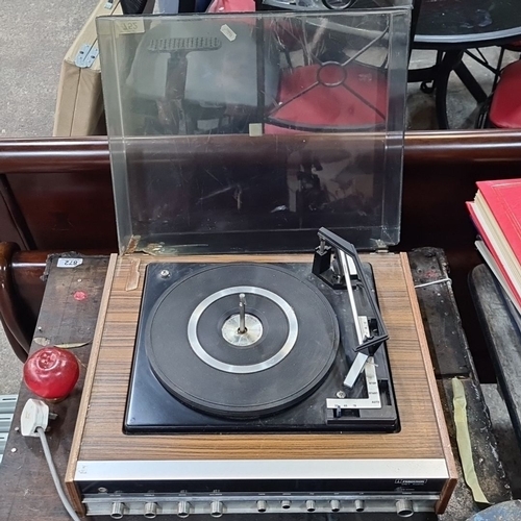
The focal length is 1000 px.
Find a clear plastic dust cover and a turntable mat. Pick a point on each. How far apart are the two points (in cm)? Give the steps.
Clear plastic dust cover: at (256, 127), depth ≈ 149.2 cm
Turntable mat: at (234, 357), depth ≈ 122.2 cm
Gap in the image plane ≈ 31.7 cm
Depth gap = 149.2 - 122.2 = 27.0 cm
Straight-line distance = √(gap in the image plane² + depth gap²) = √(31.7² + 27.0²) = 41.6 cm
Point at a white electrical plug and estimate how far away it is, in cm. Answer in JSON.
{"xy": [33, 417], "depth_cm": 124.2}
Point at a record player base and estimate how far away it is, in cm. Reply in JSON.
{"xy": [259, 456], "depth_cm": 115.6}
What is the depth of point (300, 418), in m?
1.178
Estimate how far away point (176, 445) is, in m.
1.167
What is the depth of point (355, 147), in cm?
147.2
